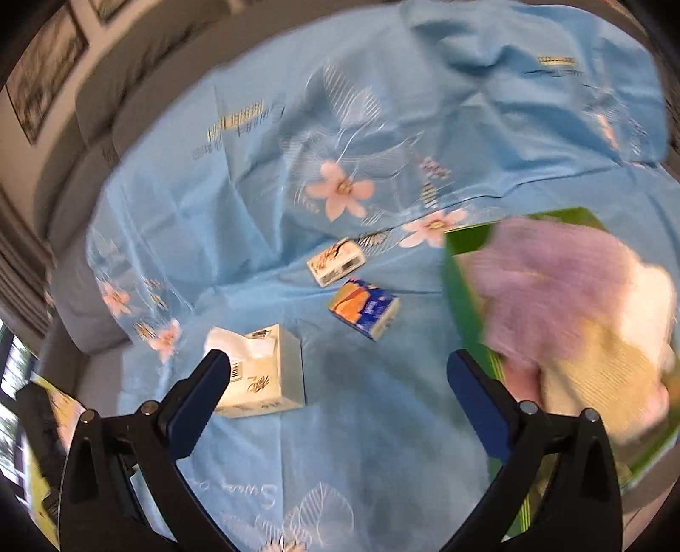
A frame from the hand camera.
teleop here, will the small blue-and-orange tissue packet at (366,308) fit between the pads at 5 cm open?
No.
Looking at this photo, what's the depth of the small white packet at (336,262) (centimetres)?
36.0
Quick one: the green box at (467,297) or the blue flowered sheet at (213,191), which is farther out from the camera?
blue flowered sheet
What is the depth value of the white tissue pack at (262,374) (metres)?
0.241
